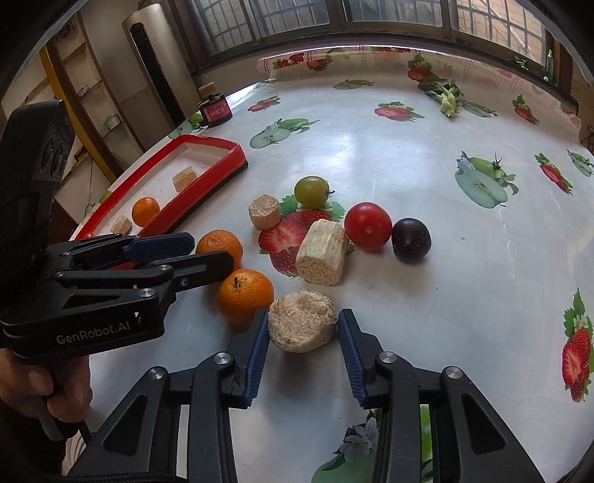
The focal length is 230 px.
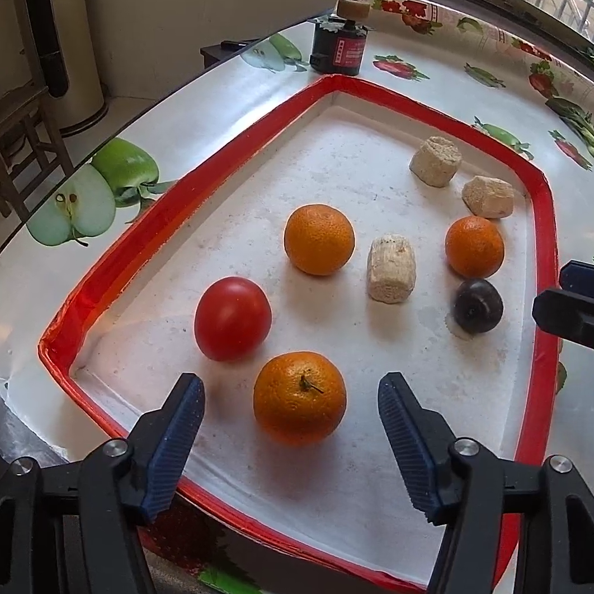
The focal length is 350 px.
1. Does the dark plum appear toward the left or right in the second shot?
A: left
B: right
B
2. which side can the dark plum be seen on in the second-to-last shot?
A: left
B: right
B
